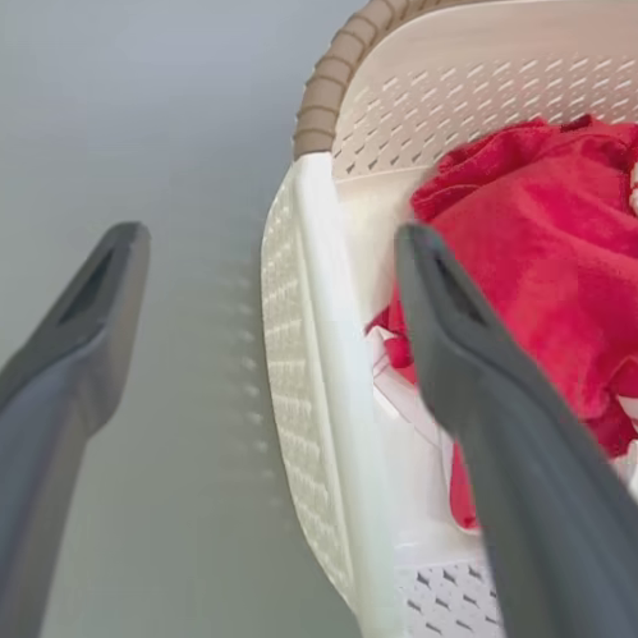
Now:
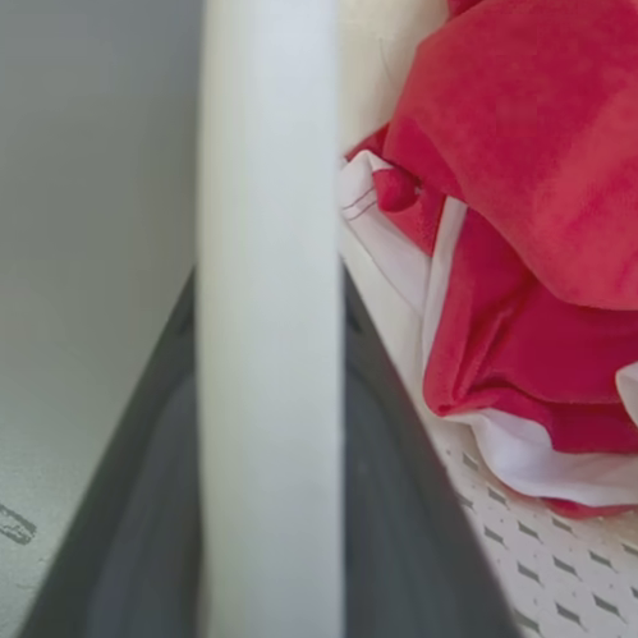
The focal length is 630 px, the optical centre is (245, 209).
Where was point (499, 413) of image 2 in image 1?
hidden
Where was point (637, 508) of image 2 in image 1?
hidden
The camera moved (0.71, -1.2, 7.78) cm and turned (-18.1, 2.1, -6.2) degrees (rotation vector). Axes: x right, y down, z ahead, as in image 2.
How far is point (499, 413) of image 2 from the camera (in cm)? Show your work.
Match in image 1: hidden, so can't triangulate
Estimated depth ≈ 17.8 cm
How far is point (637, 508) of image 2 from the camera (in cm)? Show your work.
Match in image 1: hidden, so can't triangulate
Estimated depth ≈ 16.3 cm
